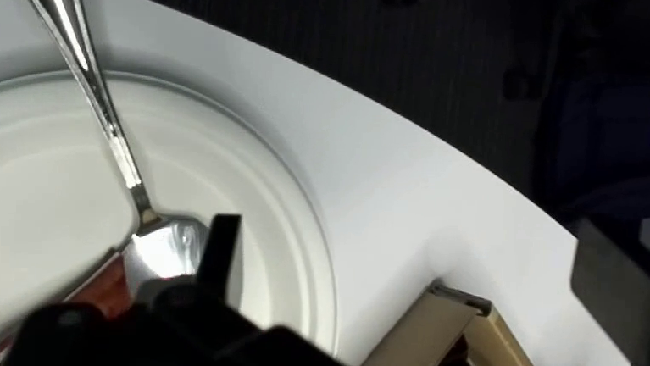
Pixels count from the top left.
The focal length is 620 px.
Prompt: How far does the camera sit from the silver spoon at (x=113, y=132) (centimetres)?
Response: Approximately 25.3 centimetres

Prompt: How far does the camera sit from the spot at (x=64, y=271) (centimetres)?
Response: Approximately 25.3 centimetres

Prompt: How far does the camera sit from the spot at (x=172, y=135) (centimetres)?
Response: Approximately 27.3 centimetres

